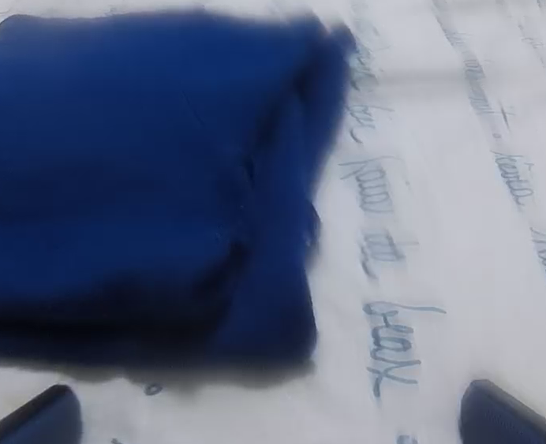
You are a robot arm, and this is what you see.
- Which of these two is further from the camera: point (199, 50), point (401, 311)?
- point (199, 50)
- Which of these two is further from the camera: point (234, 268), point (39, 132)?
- point (39, 132)
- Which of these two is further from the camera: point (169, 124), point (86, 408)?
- point (169, 124)
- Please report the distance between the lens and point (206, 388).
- 0.154 m
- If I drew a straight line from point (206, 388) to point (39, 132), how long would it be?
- 0.125 m
